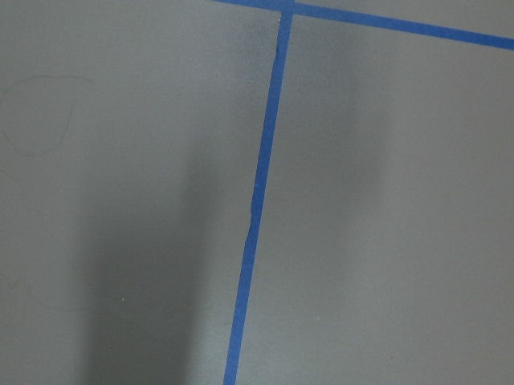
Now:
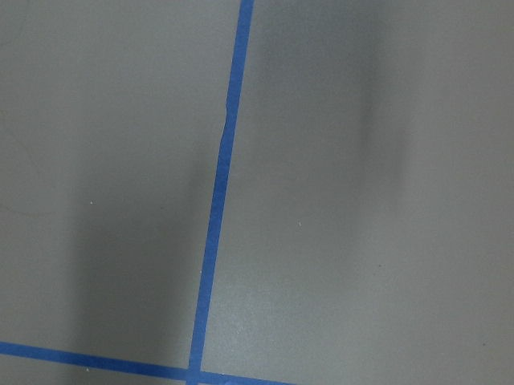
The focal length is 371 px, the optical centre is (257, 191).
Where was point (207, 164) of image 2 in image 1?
[232, 261]
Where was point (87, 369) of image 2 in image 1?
out of view
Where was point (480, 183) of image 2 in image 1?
[481, 279]
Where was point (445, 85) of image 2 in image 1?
[447, 191]
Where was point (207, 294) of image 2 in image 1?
out of view
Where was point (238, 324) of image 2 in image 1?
out of view
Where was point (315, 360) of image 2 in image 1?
out of view
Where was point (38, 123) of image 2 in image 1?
[75, 224]
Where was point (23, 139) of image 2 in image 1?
[60, 239]
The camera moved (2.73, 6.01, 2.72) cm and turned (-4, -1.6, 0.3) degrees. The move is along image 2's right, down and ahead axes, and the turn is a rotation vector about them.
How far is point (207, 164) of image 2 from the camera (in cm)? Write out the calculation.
In image 1: (232, 261)
Lens distortion: small
With the camera's turn undone = (232, 261) rotated by (4, 1.6, -0.3) degrees = (243, 235)
Shift in y = 235 - 164 = 71 px
Pixels from centre = 235 - 191 = 44 px
Depth = (focal length × move down - pixels from centre × move ahead) / shift = (371 × 6.01 - 44 × 2.72) / 71 = (2229.71 - 119.68) / 71 = 2110.03 / 71 = 29.7 cm
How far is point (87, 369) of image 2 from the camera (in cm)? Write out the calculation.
In image 1: out of view, so can't triangulate
Depth ≈ 30.0 cm
